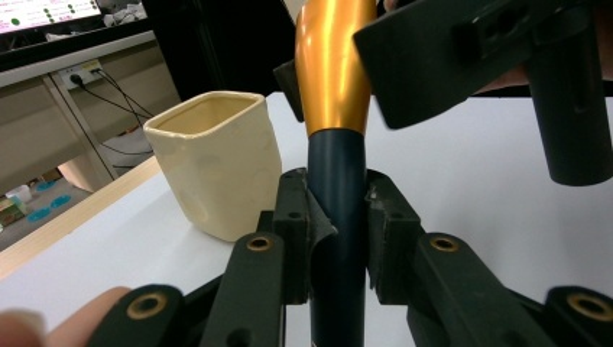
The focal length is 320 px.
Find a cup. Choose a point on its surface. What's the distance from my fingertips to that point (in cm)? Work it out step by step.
Where the fingertips would meet: pixel (333, 193), depth: about 11.4 cm
Cup: pixel (211, 139), depth: about 22.1 cm
Ahead = object depth - fingertip depth = 22.1 - 11.4 = 10.7 cm
Right of the fingertips: about -7.6 cm
Down from the fingertips: about -3.1 cm
Straight-line distance = sqrt(ahead^2 + right^2 + down^2) = sqrt(10.7^2 + (-7.6)^2 + (-3.1)^2) = 13.5 cm
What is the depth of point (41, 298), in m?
0.263
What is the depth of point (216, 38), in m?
1.228
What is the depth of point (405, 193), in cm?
30.2
